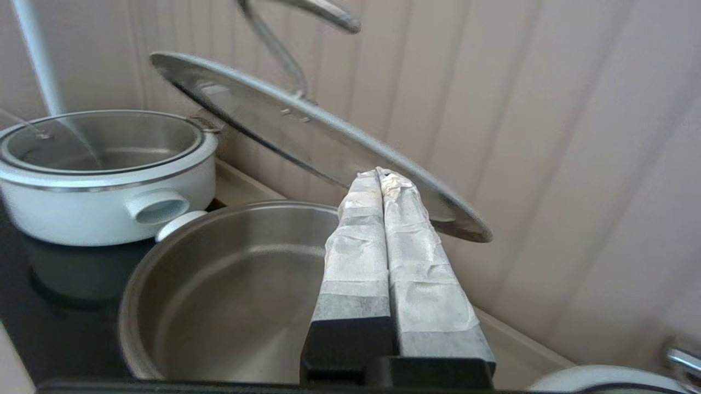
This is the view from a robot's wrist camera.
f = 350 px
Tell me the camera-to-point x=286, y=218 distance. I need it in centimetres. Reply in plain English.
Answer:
Approximately 50.3 cm.
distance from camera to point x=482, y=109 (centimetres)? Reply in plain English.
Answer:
Roughly 40.6 cm from the viewpoint.
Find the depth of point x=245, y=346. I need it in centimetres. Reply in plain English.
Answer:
Around 39.7 cm.
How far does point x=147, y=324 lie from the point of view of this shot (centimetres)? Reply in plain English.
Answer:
It's about 33.5 cm away.
